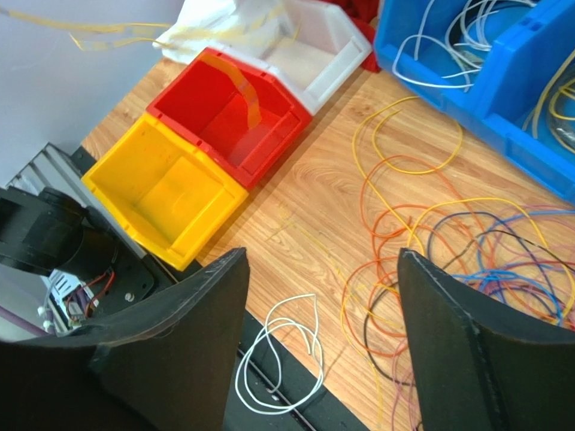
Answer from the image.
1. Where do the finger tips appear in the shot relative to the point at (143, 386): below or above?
above
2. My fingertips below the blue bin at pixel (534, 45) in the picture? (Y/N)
Y
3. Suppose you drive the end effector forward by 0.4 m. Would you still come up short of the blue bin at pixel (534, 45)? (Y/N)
N
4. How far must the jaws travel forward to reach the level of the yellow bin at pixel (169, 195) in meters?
~0.275 m
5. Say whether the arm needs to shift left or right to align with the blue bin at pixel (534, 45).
right
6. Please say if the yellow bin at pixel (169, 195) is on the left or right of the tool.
left
